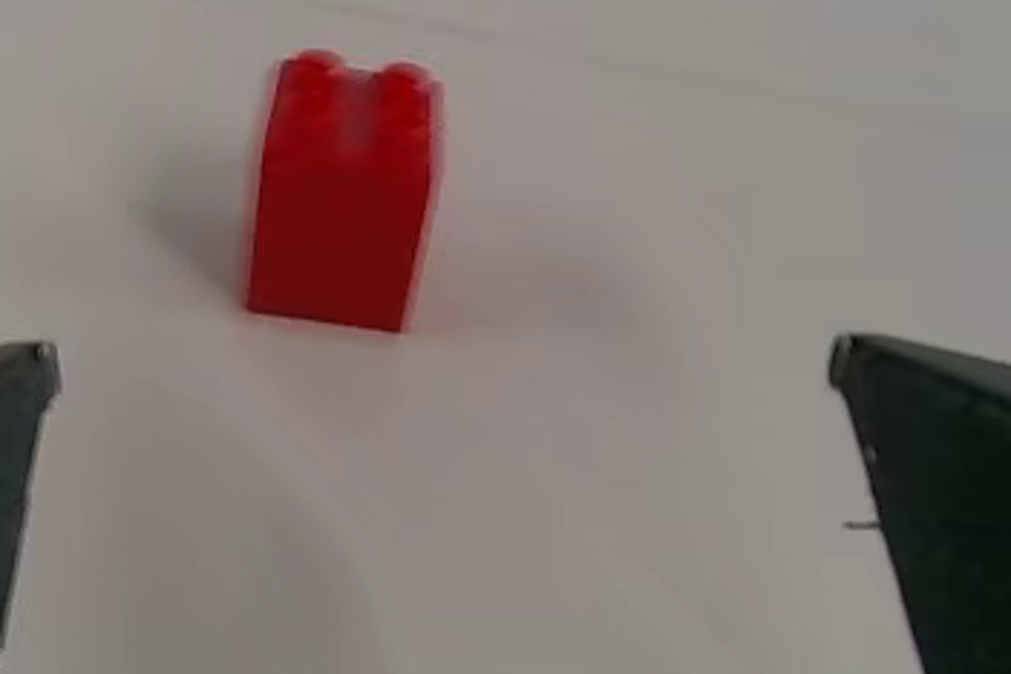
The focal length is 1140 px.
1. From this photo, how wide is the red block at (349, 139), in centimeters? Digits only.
2.8
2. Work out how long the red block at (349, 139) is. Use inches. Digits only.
1.8
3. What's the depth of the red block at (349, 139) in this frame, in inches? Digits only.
7.7
